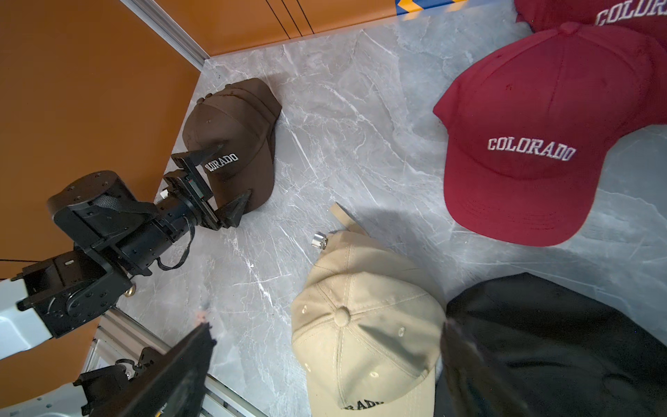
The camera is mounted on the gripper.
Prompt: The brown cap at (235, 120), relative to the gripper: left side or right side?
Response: Left

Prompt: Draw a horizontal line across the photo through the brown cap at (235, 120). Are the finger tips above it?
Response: No

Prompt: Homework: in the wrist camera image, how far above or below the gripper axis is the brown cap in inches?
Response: 0.9 inches up

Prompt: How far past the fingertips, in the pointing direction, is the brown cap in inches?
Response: 15.7 inches

